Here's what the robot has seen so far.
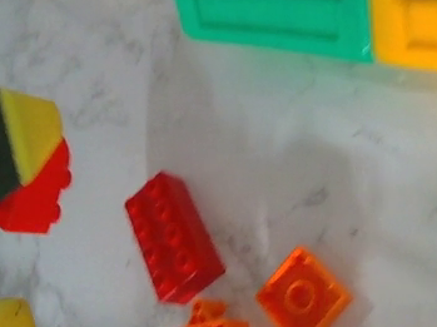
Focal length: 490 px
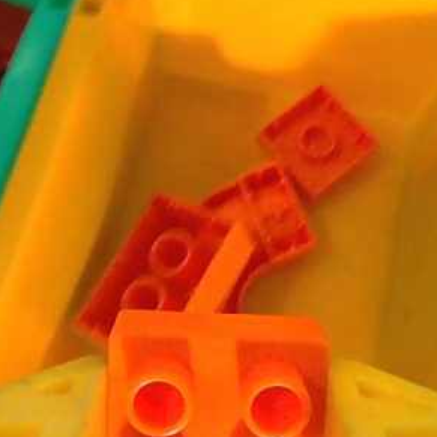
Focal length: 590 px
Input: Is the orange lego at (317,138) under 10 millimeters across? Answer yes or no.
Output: no
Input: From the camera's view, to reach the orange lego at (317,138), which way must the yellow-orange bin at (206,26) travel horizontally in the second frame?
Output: right
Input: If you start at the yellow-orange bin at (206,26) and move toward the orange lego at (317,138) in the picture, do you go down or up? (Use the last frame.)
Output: down
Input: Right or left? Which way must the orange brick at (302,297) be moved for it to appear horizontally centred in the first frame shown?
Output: left
